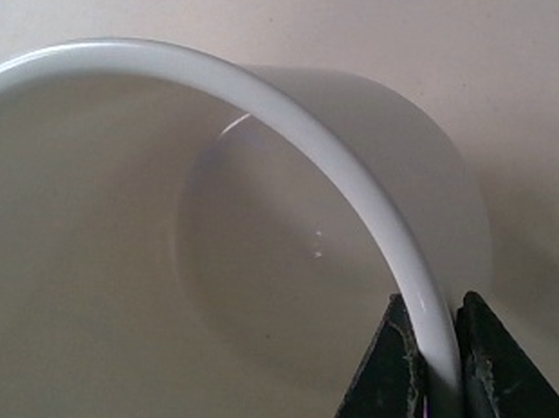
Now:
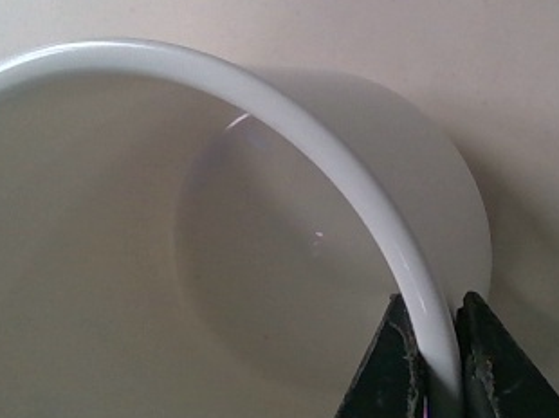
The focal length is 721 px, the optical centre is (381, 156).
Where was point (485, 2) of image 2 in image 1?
[488, 16]
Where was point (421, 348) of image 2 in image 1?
on the gripper
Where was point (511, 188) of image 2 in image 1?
[525, 183]
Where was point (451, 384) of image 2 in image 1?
on the gripper
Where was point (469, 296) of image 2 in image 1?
on the gripper
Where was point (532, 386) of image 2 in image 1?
on the gripper
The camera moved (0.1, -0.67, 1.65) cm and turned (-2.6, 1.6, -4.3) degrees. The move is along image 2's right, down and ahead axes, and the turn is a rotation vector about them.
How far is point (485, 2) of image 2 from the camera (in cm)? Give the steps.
Match in image 1: (488, 16)
Lens distortion: small
Without the rotation = (488, 16) rotated by (2.6, -1.6, 4.3) degrees = (480, -10)
Disparity in y = -10 - 2 = -12 px
Pixels from centre = -10 - 156 = -166 px
Depth = (focal length × move down - pixels from centre × move ahead) / disparity = (721 × (-0.67) - (-166) × 1.65) / (-12) = (-483.07 - (-273.9)) / (-12) = -209.17 / (-12) = 17.4 cm
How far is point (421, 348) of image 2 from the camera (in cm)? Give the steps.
Match in image 1: it moves with the camera, so can't triangulate
Estimated depth ≈ 8.5 cm
